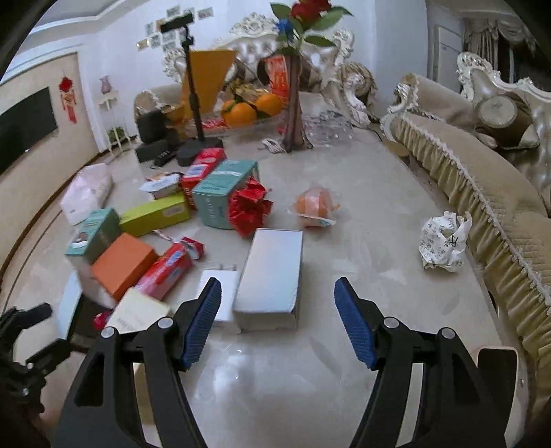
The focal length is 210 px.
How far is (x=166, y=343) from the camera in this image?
6.1 centimetres

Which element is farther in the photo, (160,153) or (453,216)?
(160,153)

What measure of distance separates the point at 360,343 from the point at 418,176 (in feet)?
3.38

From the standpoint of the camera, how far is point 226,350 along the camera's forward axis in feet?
0.45

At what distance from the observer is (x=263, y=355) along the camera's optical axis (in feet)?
0.44

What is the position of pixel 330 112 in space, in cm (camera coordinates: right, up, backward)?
(13.4, 29.5, -48.0)

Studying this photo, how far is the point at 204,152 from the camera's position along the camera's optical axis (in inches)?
12.11

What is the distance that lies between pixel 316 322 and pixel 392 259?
4.07 inches

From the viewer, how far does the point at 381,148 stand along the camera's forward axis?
0.41 meters

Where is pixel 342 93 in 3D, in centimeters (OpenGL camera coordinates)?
(38.1, 79.8, -104.1)

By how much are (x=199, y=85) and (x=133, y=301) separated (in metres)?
0.69

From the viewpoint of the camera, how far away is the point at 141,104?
1094 millimetres

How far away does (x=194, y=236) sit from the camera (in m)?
0.23

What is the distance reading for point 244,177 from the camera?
9.39 inches

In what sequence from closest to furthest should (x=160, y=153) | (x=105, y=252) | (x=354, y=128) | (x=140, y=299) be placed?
(x=140, y=299) < (x=105, y=252) < (x=160, y=153) < (x=354, y=128)

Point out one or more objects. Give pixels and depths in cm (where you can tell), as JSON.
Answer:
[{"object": "white charger", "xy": [228, 290], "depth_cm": 14.9}, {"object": "grey box", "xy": [270, 275], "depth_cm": 14.1}, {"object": "sofa", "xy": [482, 166]}, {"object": "marble worktop", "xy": [361, 213], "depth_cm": 24.8}]

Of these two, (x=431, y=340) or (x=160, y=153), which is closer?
(x=431, y=340)

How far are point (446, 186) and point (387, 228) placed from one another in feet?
2.16
